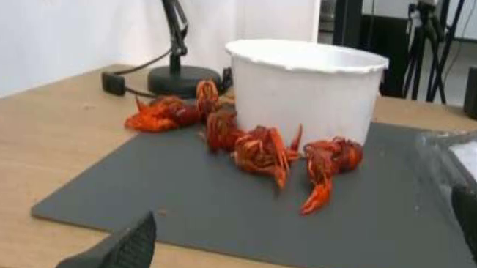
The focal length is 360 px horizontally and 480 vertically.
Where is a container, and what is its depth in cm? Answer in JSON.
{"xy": [292, 83], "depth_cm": 40.9}
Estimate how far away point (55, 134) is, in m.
0.466
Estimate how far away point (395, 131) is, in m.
0.589
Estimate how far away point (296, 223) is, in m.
0.322
